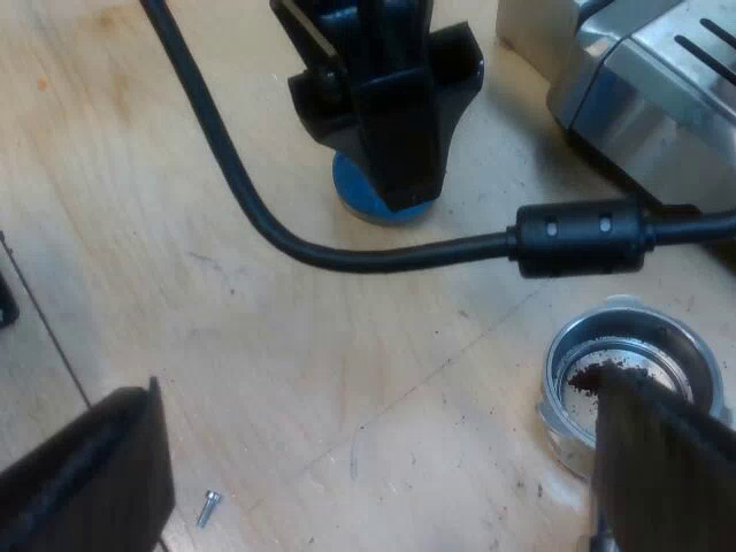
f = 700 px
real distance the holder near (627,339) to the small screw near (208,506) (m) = 0.169
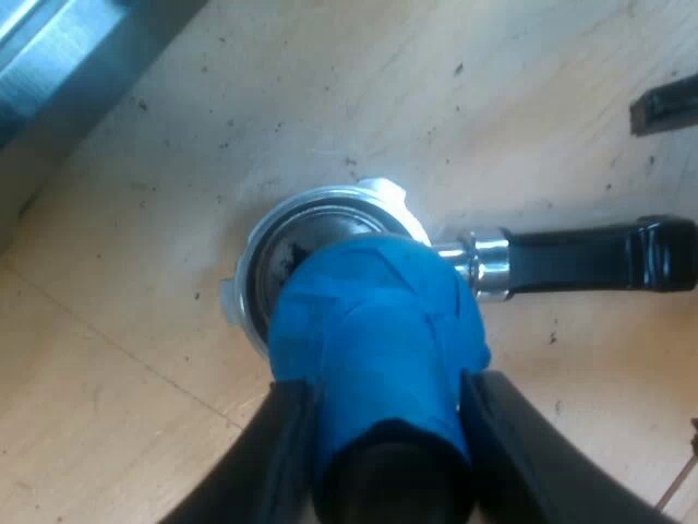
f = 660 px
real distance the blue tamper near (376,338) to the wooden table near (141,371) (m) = 0.119
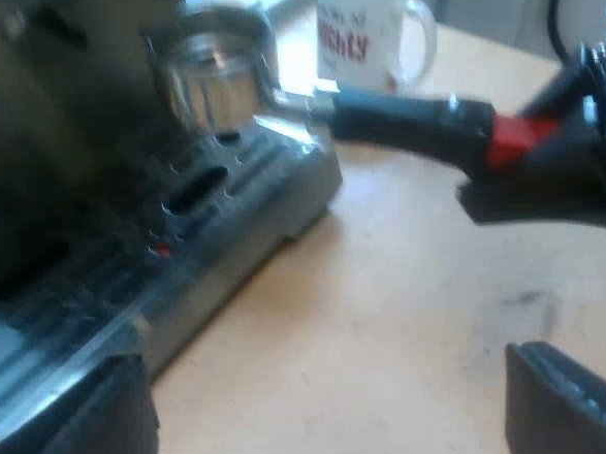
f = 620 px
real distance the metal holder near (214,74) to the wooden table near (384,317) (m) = 0.204
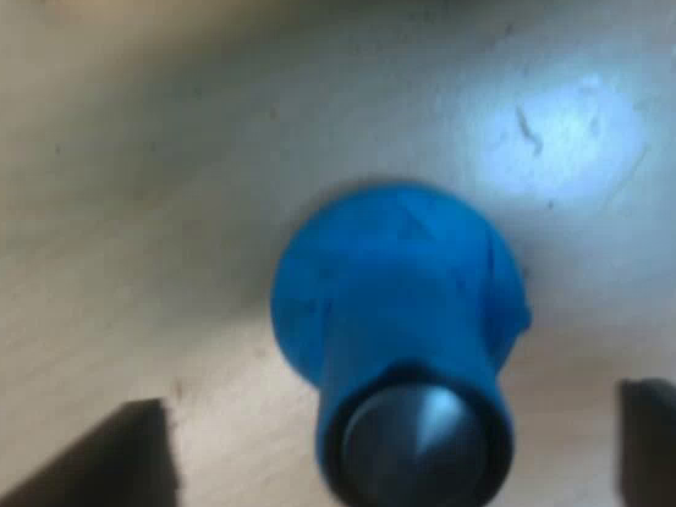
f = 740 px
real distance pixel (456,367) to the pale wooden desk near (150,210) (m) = 0.085
